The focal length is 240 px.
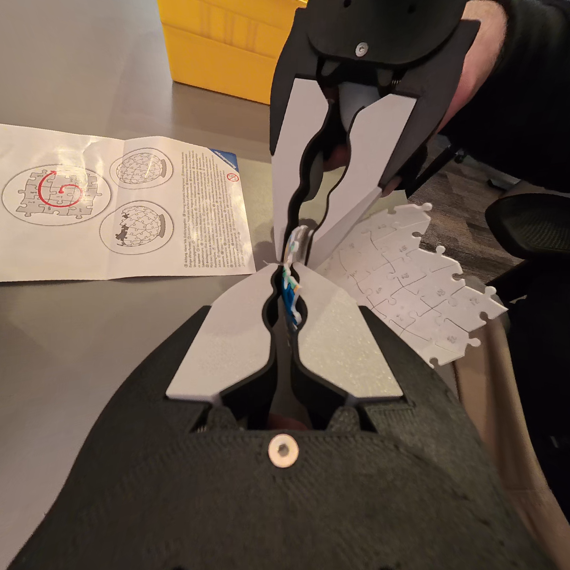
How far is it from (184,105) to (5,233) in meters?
0.218

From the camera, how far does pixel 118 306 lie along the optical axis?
15.8 cm

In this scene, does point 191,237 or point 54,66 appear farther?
point 54,66

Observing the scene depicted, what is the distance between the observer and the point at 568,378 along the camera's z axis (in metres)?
0.181

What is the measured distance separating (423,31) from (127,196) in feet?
0.704

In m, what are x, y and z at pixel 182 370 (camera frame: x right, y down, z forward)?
(-0.030, 0.025, 0.069)

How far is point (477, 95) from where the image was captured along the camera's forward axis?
185mm

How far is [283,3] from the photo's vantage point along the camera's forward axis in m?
0.232

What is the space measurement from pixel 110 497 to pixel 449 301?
190mm

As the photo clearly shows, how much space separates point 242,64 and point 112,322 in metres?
0.310

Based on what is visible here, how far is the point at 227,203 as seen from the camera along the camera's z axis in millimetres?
224

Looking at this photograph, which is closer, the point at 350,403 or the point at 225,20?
the point at 350,403

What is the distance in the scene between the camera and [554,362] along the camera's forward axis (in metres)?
0.193

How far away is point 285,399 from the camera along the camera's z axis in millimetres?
160

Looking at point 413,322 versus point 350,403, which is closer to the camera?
point 350,403

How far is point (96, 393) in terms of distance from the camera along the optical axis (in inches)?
5.27

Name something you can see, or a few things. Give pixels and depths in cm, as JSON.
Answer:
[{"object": "bench", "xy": [92, 339], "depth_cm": 14.5}]

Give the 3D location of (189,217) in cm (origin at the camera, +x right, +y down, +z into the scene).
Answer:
(-8.1, -5.8, 20.4)
